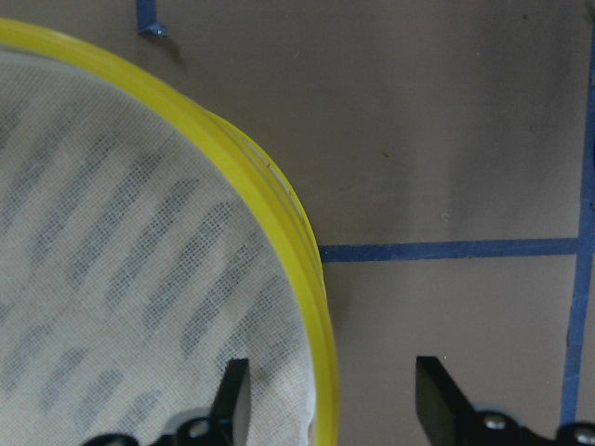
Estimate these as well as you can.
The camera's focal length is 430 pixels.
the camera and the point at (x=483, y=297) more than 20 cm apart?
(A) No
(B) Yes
B
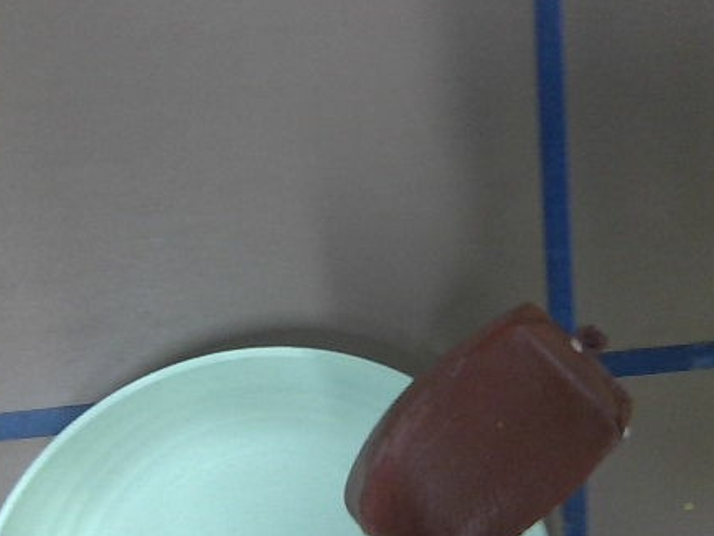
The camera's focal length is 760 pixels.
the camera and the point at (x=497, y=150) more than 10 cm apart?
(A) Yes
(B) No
A
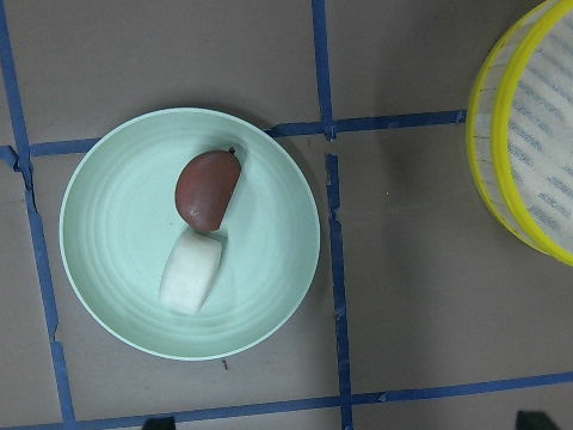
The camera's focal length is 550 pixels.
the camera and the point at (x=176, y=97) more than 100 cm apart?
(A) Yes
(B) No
B
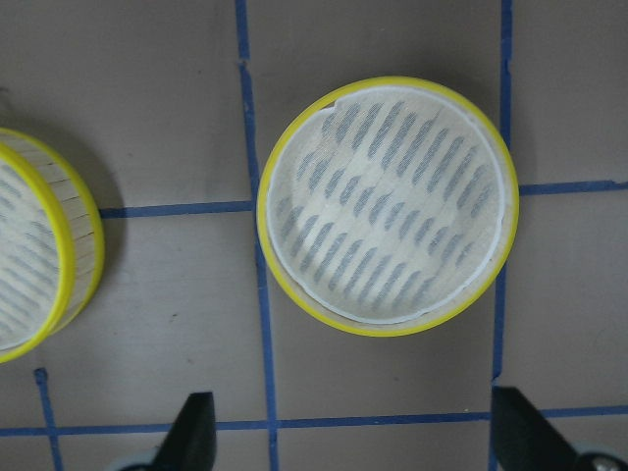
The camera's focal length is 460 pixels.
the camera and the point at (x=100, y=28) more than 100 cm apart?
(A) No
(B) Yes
A
